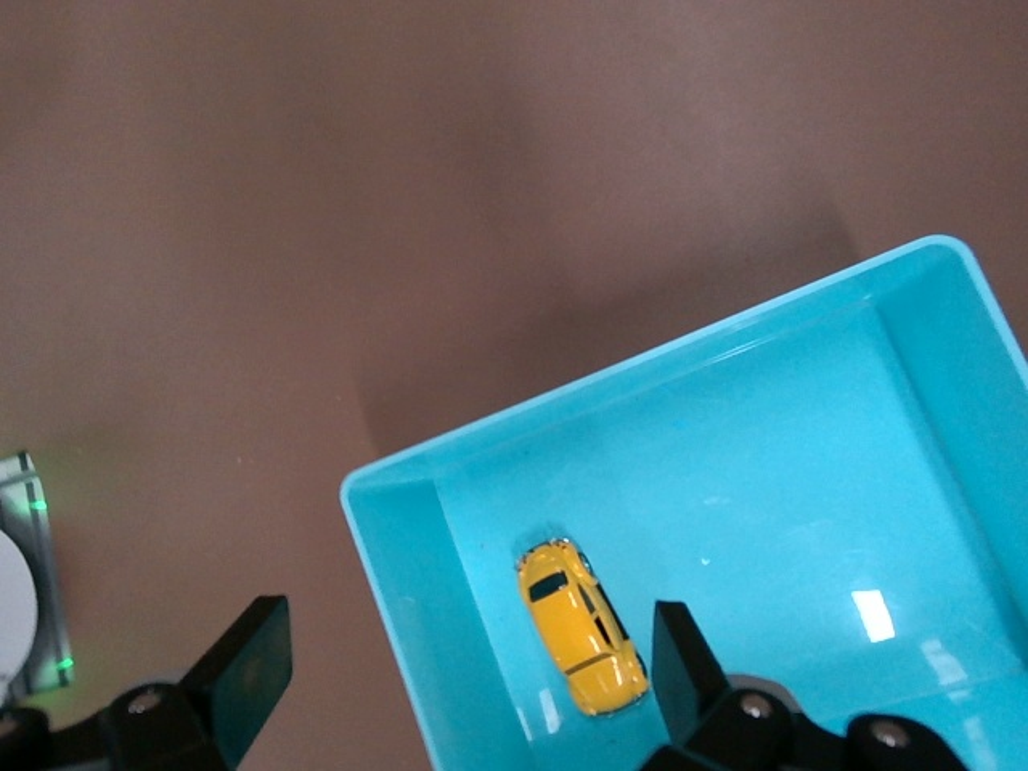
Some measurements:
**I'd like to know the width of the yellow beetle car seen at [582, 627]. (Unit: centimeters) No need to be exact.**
About 5 cm

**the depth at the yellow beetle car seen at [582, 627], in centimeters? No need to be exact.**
About 36 cm

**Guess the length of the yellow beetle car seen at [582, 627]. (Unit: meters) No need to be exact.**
About 0.10 m

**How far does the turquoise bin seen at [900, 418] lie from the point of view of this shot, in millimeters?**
About 351 mm

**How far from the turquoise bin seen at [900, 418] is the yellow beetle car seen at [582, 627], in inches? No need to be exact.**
About 9 in

